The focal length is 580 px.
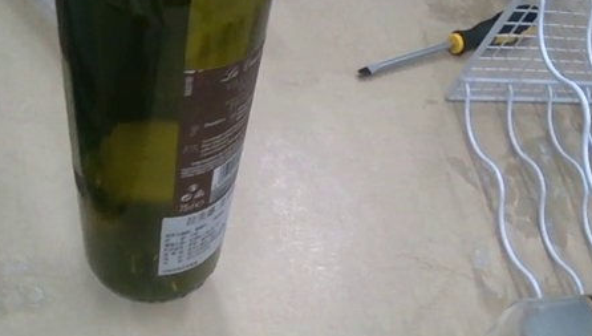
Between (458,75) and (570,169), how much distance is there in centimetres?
12.6

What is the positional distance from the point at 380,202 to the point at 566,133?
0.665ft

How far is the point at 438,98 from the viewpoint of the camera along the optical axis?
0.49 m

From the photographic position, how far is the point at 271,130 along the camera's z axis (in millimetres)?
438

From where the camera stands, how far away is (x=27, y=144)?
0.39m

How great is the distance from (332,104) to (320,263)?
0.448ft

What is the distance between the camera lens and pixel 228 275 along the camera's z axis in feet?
1.22

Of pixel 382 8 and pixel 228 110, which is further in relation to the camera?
pixel 382 8

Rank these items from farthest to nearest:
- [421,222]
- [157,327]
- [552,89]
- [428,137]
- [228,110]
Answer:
[552,89], [428,137], [421,222], [157,327], [228,110]

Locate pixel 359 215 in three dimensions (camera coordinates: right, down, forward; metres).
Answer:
(0.046, 0.035, 0.418)

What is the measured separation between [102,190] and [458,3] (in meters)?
0.43

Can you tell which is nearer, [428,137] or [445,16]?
[428,137]

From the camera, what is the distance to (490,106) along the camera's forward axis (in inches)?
19.85

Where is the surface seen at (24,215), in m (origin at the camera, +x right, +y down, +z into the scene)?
(-0.170, 0.030, 0.362)

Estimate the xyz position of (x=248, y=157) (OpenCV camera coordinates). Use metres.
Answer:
(-0.034, -0.007, 0.421)

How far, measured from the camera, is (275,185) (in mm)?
415

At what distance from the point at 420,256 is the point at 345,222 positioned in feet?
0.20

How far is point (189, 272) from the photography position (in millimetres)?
283

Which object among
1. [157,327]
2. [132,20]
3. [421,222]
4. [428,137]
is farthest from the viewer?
[428,137]

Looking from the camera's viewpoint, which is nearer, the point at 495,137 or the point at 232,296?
the point at 232,296

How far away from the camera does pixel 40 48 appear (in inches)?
16.79

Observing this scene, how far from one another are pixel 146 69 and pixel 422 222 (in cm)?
28.6

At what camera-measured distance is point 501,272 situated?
0.42m
